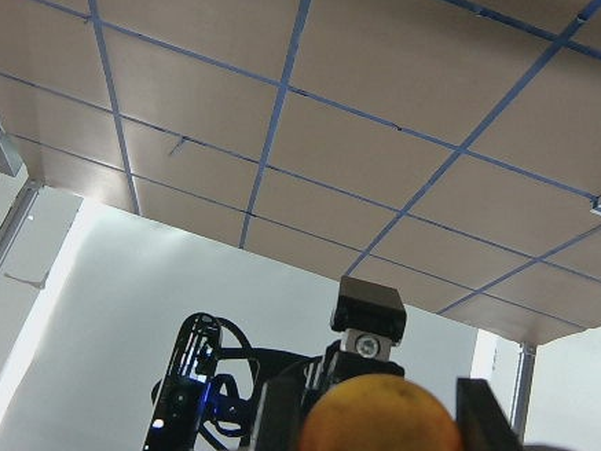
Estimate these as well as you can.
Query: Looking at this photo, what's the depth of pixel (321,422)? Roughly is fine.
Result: roughly 6 inches
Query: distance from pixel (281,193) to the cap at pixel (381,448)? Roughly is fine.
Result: roughly 37 inches
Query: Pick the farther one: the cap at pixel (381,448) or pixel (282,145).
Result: pixel (282,145)
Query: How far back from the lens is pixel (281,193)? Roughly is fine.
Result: roughly 43 inches
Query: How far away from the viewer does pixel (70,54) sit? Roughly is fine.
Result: roughly 34 inches
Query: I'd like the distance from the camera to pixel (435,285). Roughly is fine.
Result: roughly 52 inches
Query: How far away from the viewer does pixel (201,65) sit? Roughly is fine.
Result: roughly 31 inches
